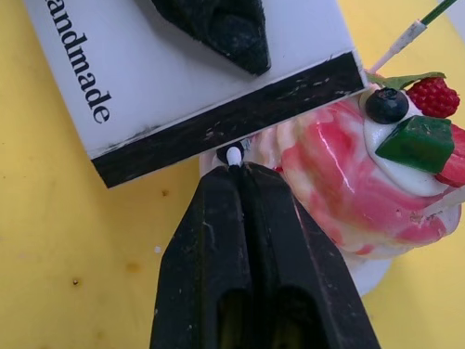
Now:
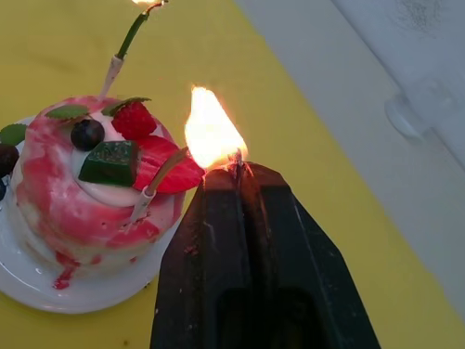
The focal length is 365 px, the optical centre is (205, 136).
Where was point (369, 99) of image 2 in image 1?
out of view
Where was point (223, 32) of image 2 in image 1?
hidden
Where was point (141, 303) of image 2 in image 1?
hidden
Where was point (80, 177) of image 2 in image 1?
[377, 152]
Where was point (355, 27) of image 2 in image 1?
out of view
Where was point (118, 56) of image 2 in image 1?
[423, 21]
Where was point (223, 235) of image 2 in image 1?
on the gripper
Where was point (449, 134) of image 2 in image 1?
out of view
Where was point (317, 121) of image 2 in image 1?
out of view
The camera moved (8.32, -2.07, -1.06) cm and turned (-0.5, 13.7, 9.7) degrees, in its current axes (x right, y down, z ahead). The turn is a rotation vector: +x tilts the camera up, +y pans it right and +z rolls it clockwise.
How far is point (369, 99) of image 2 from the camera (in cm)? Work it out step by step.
Same point in image 1: out of view, so can't triangulate
Estimated depth: about 50.8 cm
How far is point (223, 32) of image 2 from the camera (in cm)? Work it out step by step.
Same point in image 1: hidden, so can't triangulate
Estimated depth: about 38.8 cm
